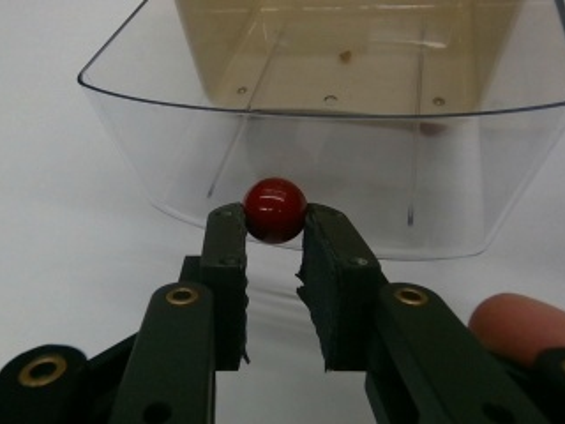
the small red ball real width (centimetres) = 1.7
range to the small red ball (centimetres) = 10.3
